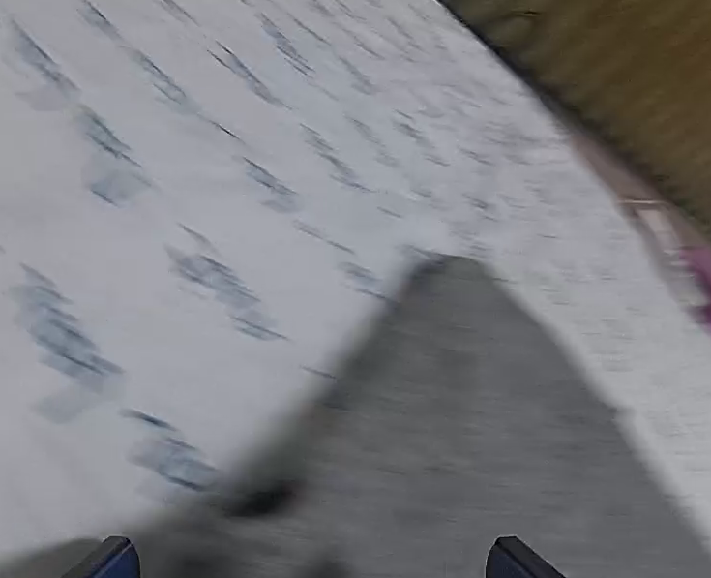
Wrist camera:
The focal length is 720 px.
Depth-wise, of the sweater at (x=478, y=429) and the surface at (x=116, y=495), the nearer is the surface at (x=116, y=495).
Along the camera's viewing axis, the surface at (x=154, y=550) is 15 cm out.
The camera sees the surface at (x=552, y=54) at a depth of 120 cm.
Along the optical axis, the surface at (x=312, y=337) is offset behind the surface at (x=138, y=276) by 4 cm.
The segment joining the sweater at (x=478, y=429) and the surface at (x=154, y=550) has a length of 15 cm.
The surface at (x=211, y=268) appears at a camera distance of 22 cm.
